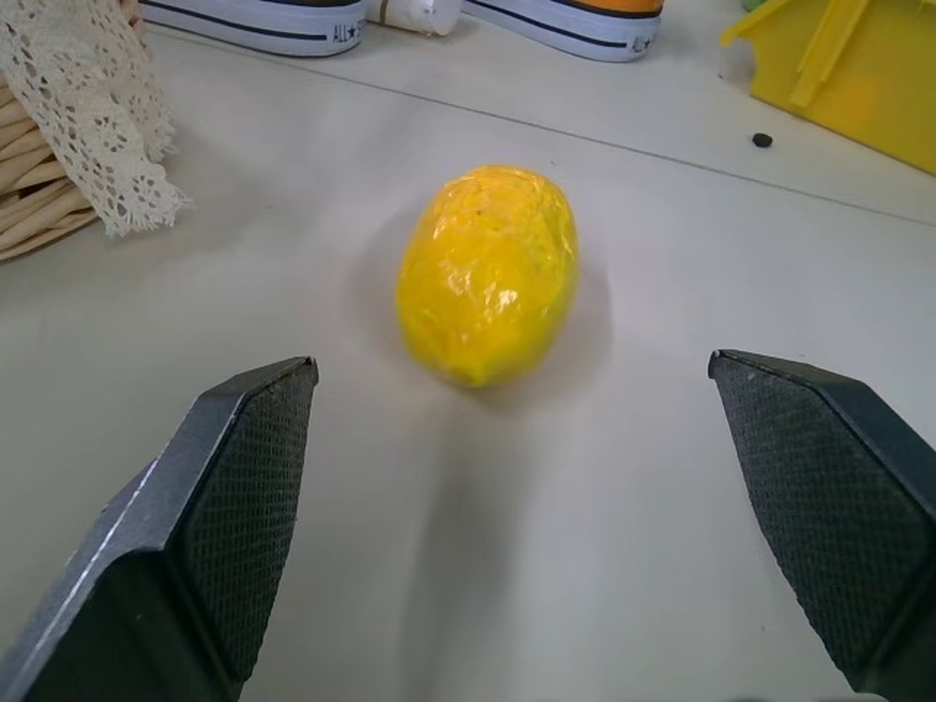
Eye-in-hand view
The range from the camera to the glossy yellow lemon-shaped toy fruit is 5.6 inches.
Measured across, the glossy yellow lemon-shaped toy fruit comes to 1.9 inches.
